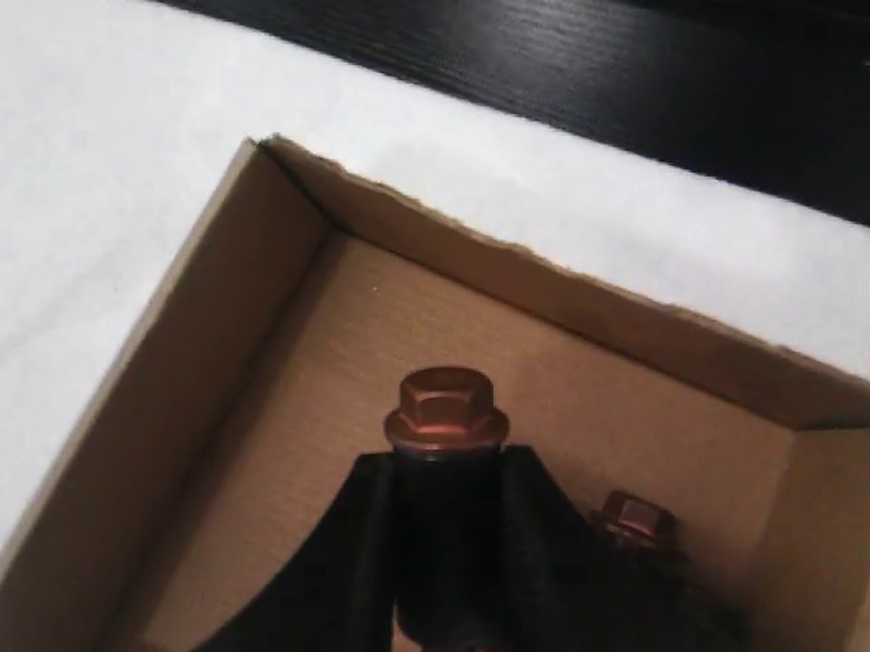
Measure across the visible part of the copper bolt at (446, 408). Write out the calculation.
Actual size ~ 1.3 cm
Edge pixels: (446, 367), (446, 450)
Size in pixels = 450 - 367 = 83 px
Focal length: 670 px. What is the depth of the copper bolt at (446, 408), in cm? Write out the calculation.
Distance = focal length * actual size / size in pixels = 670 * 1.3 / 83 = 10.5 cm
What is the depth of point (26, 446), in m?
0.20
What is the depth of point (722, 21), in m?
0.21
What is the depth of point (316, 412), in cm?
19.1
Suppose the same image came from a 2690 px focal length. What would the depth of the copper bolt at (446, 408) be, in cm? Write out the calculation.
Distance = focal length * actual size / size in pixels = 2690 * 1.3 / 83 = 42.1 cm
